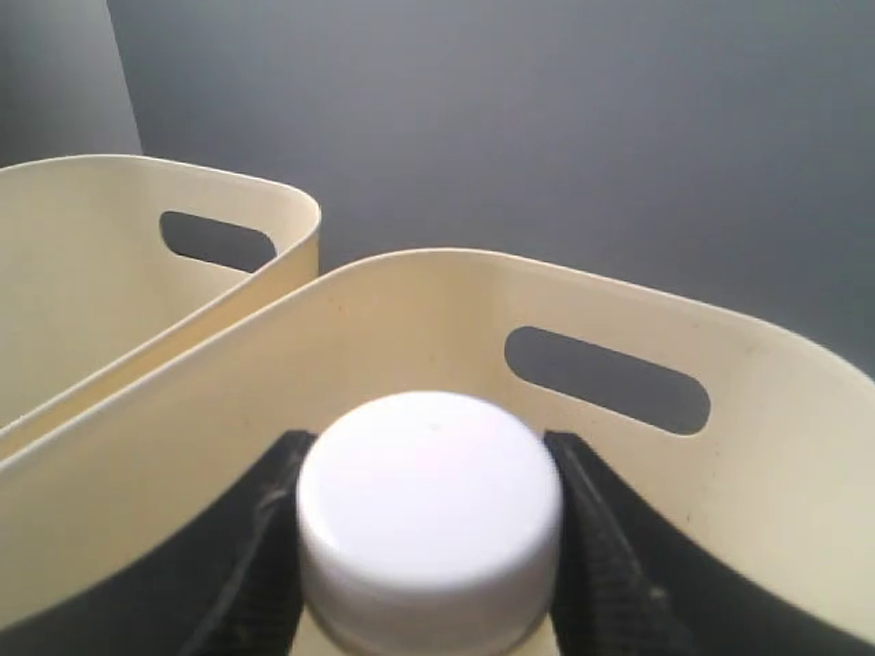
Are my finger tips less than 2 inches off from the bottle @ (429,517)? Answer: Yes
